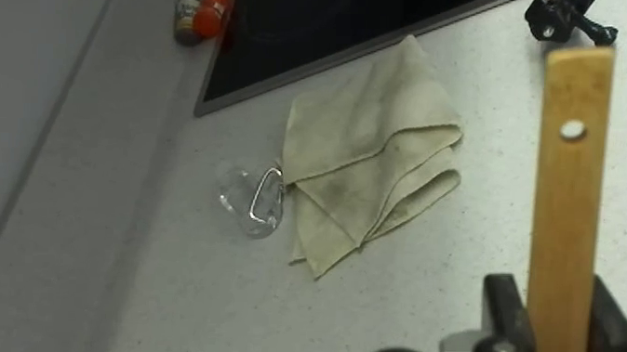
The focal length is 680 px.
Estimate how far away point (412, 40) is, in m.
0.55
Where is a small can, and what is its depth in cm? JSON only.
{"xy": [189, 37], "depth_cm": 77.8}
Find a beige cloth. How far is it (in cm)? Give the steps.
Position in the image: (370, 172)
Opposite edges: (291, 196), (452, 108)
Apparent size = √((452 − 291)² + (196 − 108)²) = 183 px
Physical size ≈ 14.6 cm
Depth = focal length × physical size ÷ apparent size = 680 × 14.6 ÷ 183 = 54.3 cm
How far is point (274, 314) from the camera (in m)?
0.49
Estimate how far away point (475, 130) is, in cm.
49.4
